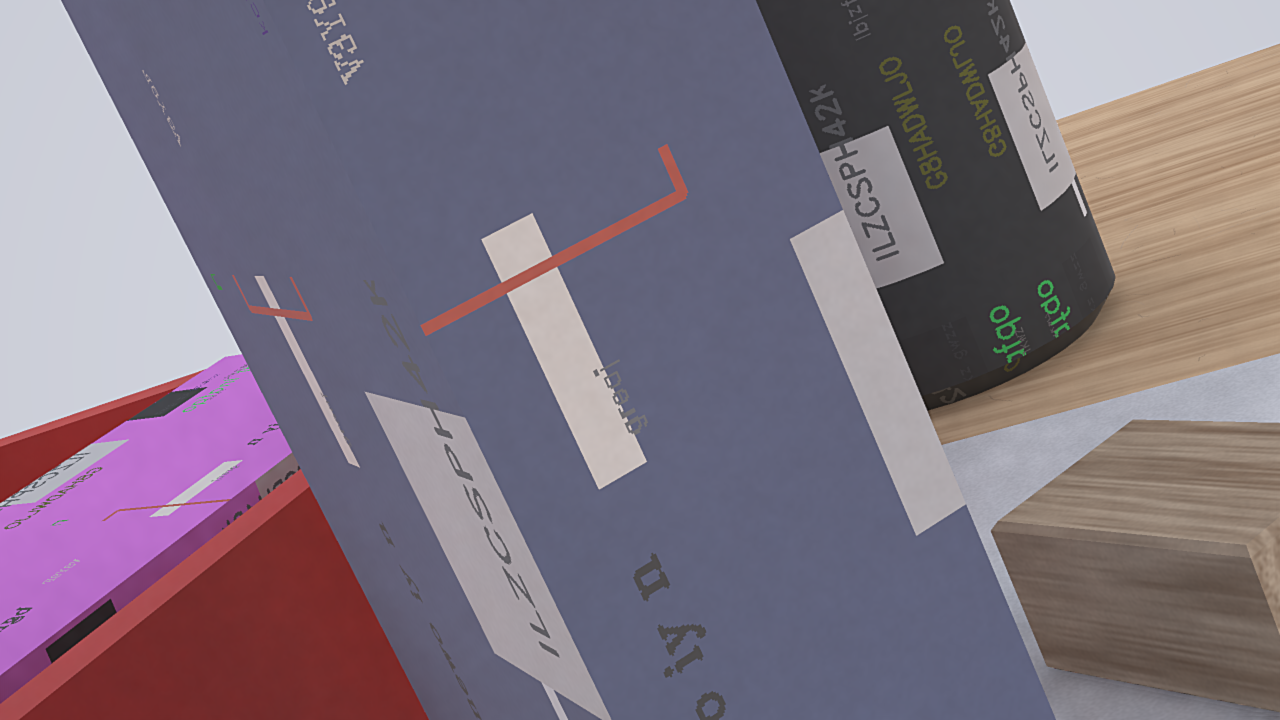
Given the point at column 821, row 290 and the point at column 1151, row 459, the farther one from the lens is the point at column 1151, row 459.
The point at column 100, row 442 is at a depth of 36.5 centimeters.
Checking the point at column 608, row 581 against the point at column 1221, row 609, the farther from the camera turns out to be the point at column 1221, row 609.
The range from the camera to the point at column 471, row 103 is 14.5 centimeters.
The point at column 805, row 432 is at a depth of 15.9 centimeters.
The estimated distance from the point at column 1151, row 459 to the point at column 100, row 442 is 20.9 centimeters.
